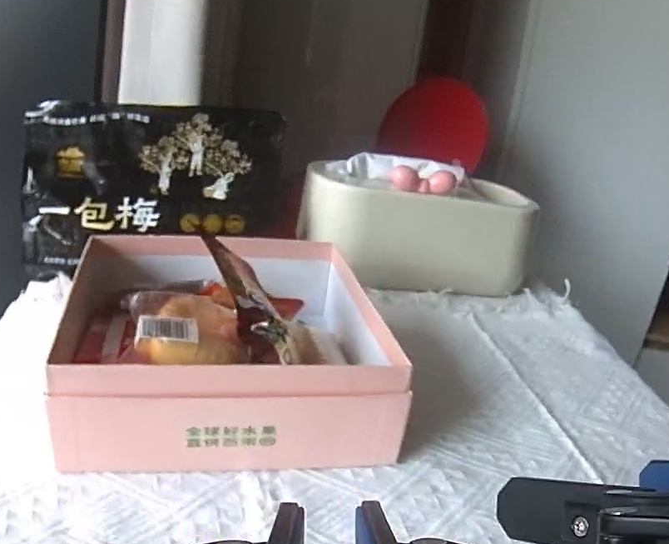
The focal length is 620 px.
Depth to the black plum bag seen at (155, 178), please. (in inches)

21.4 inches

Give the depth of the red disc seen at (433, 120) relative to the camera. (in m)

0.916 metres

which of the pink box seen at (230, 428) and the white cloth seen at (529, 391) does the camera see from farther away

the white cloth

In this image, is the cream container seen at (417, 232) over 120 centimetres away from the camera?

no

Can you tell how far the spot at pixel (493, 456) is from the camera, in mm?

379 millimetres

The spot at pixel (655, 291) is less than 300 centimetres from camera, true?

yes

